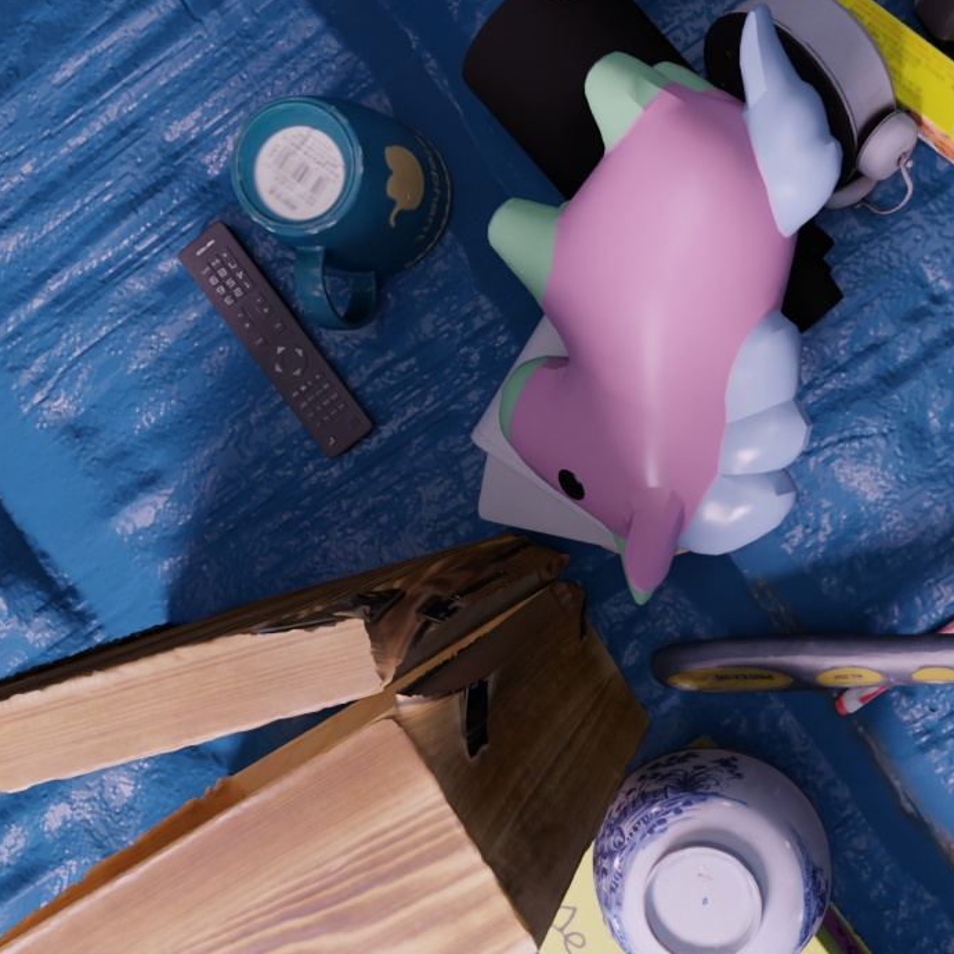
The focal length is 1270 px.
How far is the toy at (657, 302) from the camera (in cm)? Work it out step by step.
Edge pixels: (758, 7), (690, 552)
True span ≈ 22.4 cm
Span in the image = √((758 - 690)² + (552 - 7)²) = 549 px
Distance = focal length · true span / span in the image = 1270 · 22.4 / 549 = 51.8 cm
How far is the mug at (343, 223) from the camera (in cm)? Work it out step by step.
Edge pixels: (342, 99), (342, 330)
True span ≈ 11.2 cm
Span in the image = 330 - 99 = 231 px
Distance = focal length · true span / span in the image = 1270 · 11.2 / 231 = 61.6 cm
